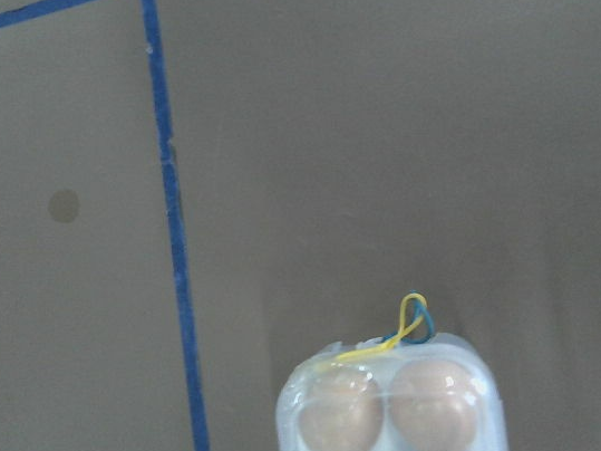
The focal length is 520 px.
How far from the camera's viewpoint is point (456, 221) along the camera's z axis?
0.275 m

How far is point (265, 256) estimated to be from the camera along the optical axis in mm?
305

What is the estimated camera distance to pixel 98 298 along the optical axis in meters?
0.335

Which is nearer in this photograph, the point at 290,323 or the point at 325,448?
the point at 325,448

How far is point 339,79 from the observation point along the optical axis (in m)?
0.290

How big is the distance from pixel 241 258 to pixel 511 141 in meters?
0.165

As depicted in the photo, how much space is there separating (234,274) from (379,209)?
95mm

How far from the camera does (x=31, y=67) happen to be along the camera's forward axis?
1.135 ft

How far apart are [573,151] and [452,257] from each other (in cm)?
8.2

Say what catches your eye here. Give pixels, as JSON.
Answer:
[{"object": "yellow string", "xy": [407, 323]}]

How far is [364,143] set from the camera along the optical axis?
0.942 ft

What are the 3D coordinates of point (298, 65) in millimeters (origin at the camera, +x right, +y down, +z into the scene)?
(-1, -92, 296)

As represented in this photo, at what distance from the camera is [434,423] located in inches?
9.08

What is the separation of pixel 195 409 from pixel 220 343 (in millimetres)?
44

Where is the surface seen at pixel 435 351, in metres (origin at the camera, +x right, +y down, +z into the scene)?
(0.065, 0.061, 0.248)

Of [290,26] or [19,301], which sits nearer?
[290,26]

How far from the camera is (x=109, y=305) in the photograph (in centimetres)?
33.3

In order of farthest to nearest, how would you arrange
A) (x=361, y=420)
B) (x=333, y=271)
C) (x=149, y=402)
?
(x=149, y=402) > (x=333, y=271) > (x=361, y=420)
